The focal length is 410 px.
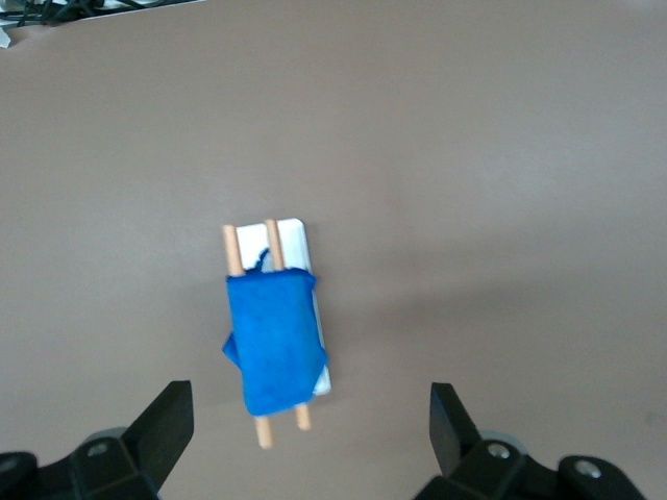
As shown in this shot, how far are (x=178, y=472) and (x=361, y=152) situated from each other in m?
0.513

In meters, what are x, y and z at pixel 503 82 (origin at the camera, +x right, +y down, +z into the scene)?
(0.235, -0.242, 0.564)

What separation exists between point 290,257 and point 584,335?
43.4cm

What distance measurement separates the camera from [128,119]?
54.8 centimetres

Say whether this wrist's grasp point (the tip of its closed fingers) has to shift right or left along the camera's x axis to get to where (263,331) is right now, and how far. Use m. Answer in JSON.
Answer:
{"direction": "left", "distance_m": 0.070}

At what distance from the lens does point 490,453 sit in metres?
0.105

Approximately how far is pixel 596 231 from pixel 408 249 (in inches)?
10.78

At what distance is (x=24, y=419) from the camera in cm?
55.0

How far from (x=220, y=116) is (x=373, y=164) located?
8.68 inches

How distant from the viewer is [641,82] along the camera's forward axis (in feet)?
1.874

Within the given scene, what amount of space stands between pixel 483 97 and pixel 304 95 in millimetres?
249

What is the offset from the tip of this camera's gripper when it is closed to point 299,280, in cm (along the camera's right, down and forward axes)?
(-3.3, -3.1, 31.1)

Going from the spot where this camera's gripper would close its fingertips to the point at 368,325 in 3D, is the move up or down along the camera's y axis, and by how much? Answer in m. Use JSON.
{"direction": "down", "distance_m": 0.037}

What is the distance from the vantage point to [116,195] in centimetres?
55.0

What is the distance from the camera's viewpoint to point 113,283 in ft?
1.810

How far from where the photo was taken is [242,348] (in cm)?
43.5

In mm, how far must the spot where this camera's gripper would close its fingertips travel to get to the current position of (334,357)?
408

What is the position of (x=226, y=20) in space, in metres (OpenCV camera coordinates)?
(-0.151, -0.322, 0.550)

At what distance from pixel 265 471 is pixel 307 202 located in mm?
381

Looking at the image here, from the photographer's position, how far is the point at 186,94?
0.550 m

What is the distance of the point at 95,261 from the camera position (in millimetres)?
550

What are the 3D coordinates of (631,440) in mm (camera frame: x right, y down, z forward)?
(426, 269, 580)
